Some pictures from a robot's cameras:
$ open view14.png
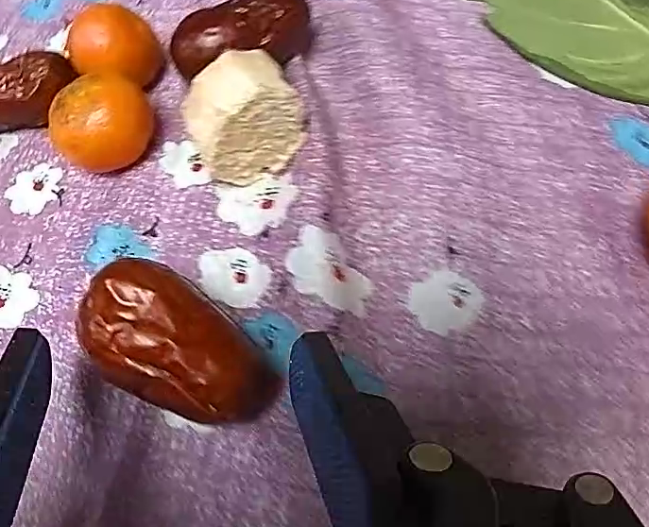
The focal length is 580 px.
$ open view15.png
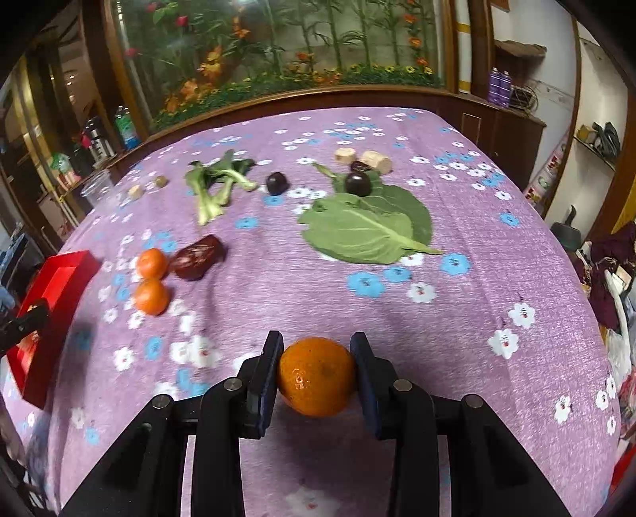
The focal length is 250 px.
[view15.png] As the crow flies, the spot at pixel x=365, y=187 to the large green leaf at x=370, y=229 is 63 mm.
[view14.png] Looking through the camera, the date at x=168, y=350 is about 118 mm away.
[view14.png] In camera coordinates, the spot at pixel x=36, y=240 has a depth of 159 mm.
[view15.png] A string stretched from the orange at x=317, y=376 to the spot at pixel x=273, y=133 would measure 489 mm.
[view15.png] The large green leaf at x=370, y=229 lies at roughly 198 mm from the camera.
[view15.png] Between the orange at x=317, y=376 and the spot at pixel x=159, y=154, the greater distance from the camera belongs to the spot at pixel x=159, y=154.
